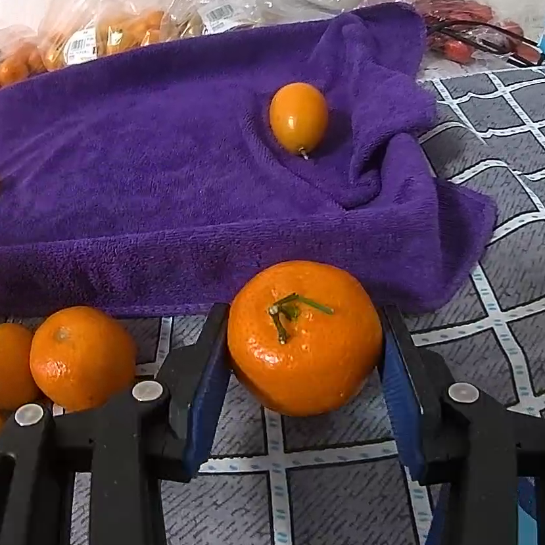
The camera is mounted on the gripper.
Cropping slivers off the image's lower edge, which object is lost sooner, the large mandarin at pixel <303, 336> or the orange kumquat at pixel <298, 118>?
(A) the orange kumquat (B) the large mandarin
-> B
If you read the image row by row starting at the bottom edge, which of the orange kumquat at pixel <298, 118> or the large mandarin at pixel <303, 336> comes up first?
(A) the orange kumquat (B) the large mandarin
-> B
